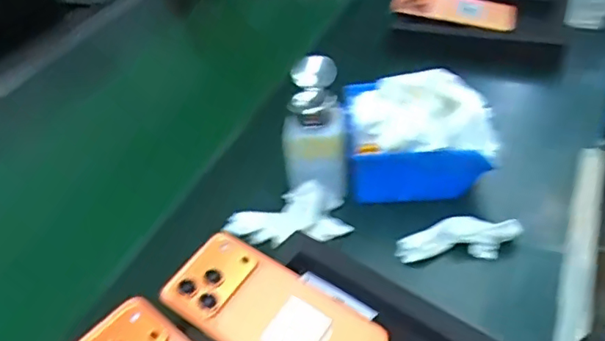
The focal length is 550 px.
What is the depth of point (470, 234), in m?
0.471
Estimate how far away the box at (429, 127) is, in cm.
54.2
